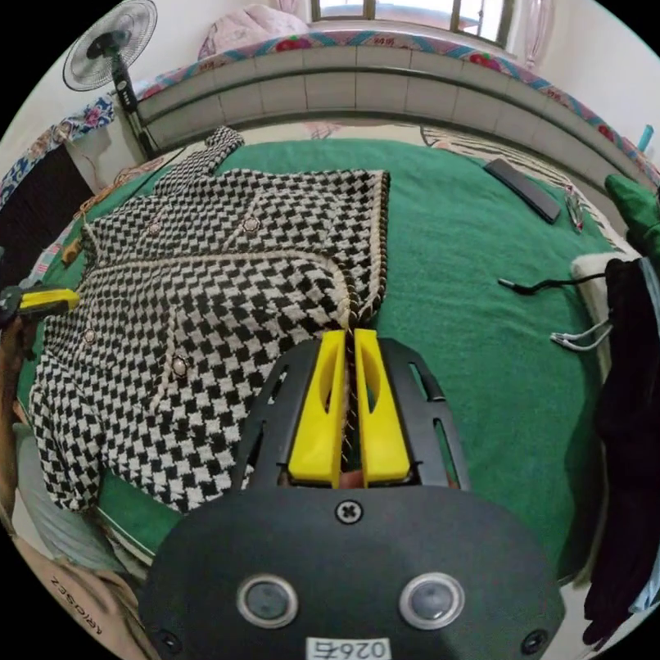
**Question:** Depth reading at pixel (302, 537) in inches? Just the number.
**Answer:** 1.5

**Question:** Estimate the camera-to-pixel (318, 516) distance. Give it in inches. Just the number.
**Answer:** 1.7

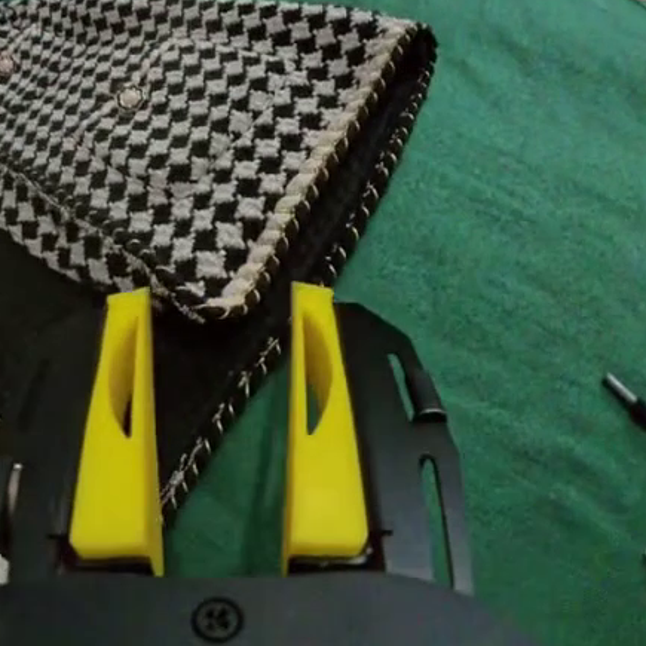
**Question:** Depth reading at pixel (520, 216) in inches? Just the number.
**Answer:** 9.5

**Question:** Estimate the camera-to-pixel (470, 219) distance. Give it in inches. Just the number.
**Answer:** 9.6

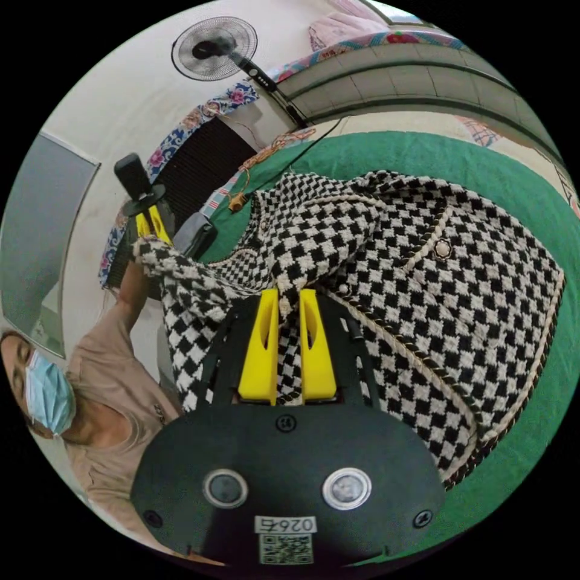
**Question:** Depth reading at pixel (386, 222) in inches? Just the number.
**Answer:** 9.5

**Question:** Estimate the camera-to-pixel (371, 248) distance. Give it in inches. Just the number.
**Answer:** 9.6

